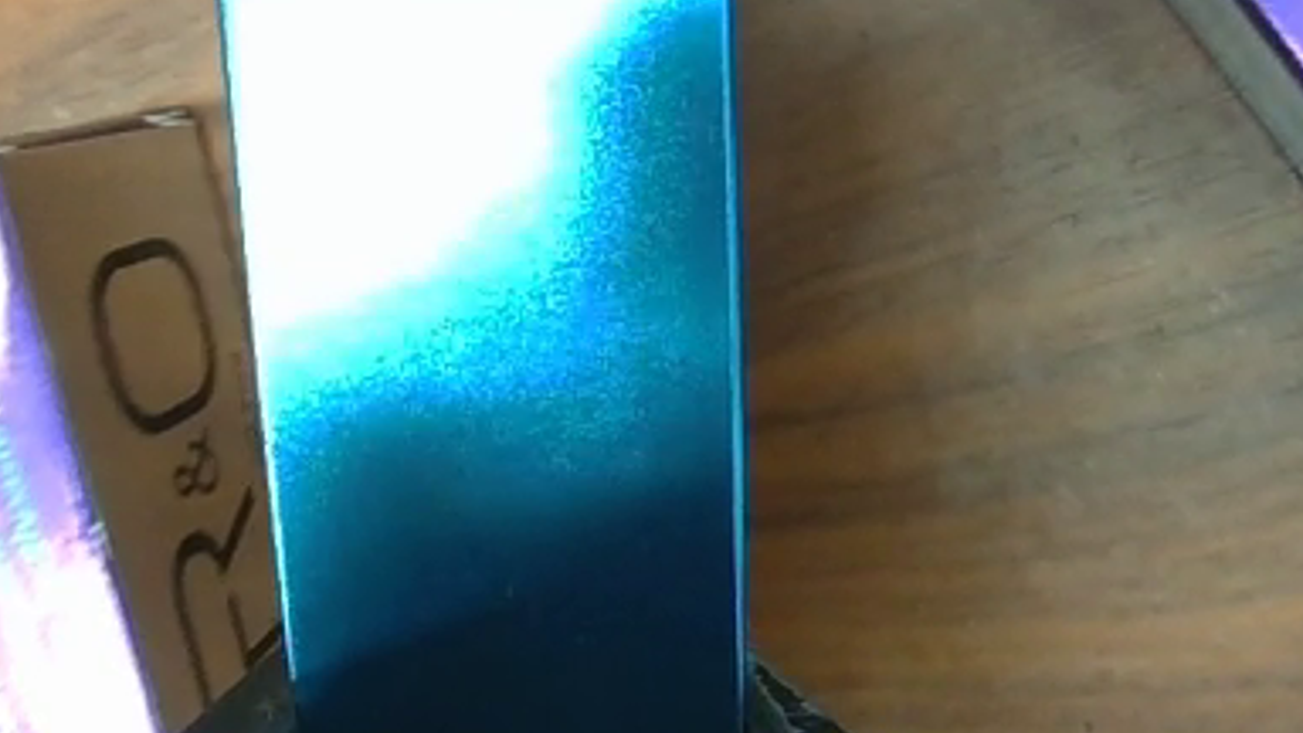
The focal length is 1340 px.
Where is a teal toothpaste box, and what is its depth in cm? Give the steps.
Pixel: (480, 283)
Edge pixels: (272, 490), (740, 477)
Size in pixels = sqrt((740 - 272)^2 + (490 - 477)^2) = 468 px
Real size ≈ 3.9 cm
Depth = focal length * real size / size in pixels = 1340 * 3.9 / 468 = 11.2 cm
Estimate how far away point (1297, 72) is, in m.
0.150
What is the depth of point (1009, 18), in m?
0.156
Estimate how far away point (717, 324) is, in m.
0.107
